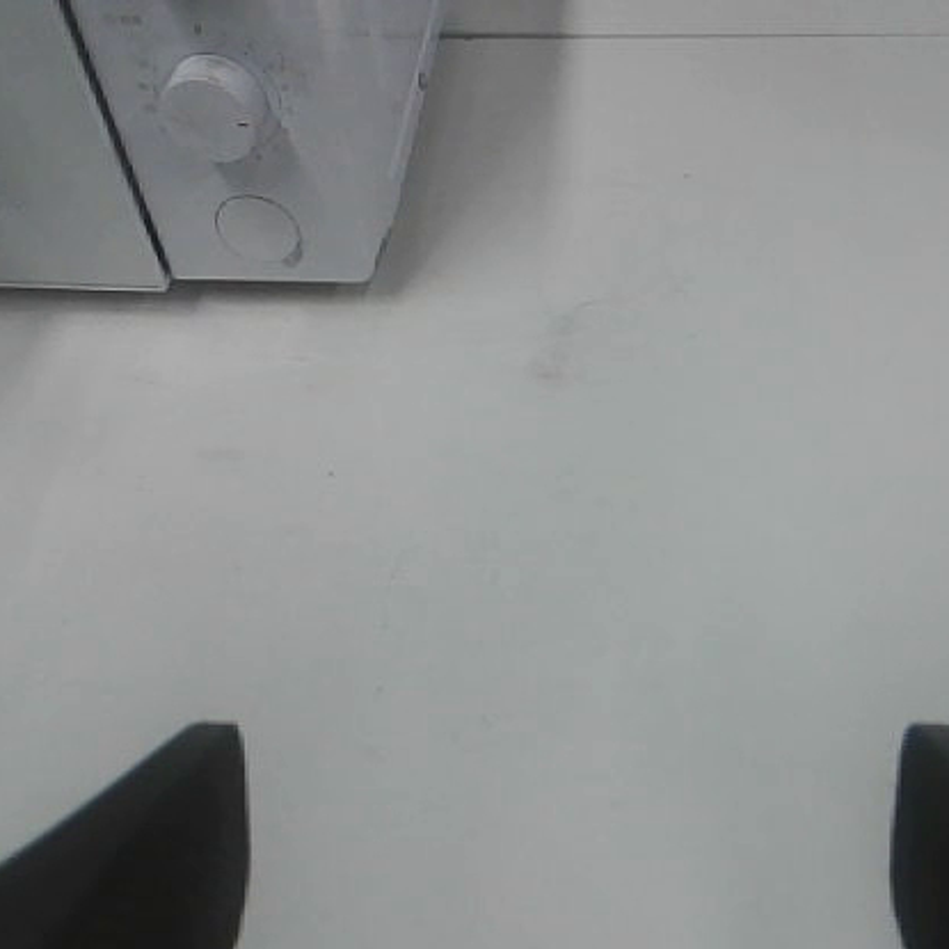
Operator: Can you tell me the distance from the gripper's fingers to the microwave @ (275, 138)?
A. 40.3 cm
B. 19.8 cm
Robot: A.
